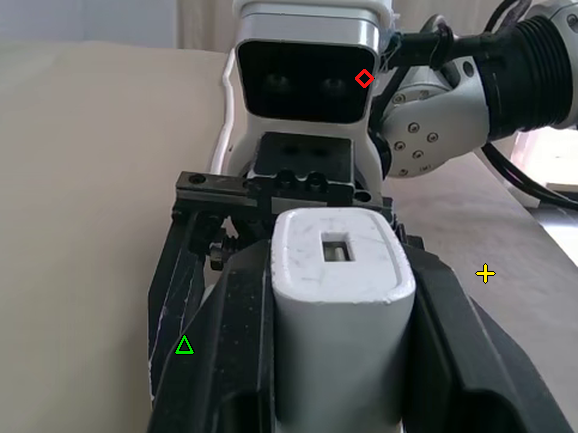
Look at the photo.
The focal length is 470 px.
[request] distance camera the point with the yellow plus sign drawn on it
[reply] 0.249 meters.
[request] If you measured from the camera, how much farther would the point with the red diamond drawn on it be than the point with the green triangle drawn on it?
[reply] 0.077 meters.
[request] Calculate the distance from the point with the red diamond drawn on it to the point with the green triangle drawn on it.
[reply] 0.104 meters.
